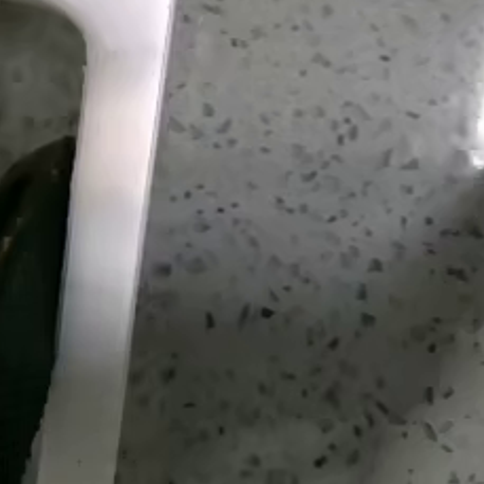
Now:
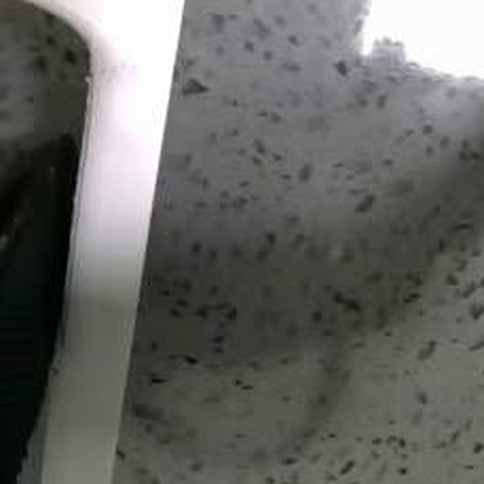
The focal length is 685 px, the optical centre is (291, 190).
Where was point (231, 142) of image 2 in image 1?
out of view
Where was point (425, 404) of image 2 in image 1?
out of view
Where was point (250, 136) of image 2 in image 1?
out of view
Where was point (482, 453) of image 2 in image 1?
out of view
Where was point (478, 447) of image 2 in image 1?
out of view
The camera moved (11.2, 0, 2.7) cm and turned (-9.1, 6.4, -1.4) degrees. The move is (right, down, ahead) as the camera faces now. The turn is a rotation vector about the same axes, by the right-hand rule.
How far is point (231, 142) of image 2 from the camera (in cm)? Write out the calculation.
In image 1: out of view, so can't triangulate
Estimated depth: about 13.3 cm
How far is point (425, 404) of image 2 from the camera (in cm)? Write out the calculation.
In image 1: out of view, so can't triangulate
Estimated depth: about 15.8 cm
